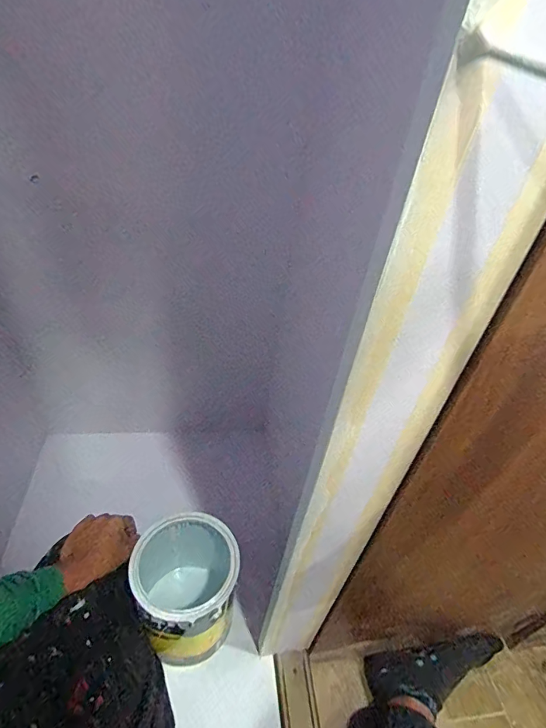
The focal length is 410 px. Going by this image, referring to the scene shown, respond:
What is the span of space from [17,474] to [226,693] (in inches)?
20.37

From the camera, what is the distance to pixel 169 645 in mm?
676

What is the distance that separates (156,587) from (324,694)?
36.7 centimetres

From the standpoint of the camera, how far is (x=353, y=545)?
0.474 m

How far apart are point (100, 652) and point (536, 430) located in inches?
28.93

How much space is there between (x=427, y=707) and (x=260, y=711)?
0.950 feet

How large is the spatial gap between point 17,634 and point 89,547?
0.144m

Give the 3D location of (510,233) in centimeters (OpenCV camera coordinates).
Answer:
(13.6, -7.5, 23.4)

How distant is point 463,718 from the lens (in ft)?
2.587

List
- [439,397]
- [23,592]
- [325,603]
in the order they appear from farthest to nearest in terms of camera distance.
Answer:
[325,603], [23,592], [439,397]

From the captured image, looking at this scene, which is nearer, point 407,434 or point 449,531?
point 407,434

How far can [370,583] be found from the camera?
0.772m

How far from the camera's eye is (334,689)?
761 millimetres

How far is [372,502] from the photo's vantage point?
415 mm

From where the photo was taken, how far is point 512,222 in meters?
0.230

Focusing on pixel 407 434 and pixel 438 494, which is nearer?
pixel 407 434

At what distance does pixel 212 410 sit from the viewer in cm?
88.6

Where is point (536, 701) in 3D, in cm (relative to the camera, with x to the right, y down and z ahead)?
(51.9, 66.5, 80.7)

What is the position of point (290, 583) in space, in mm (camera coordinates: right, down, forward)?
(22, 278, 518)

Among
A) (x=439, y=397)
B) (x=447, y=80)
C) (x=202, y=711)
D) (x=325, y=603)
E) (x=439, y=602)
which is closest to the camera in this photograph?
(x=447, y=80)

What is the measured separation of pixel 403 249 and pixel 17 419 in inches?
30.04

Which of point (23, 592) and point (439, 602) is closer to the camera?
point (23, 592)

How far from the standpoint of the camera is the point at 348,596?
77.3 centimetres
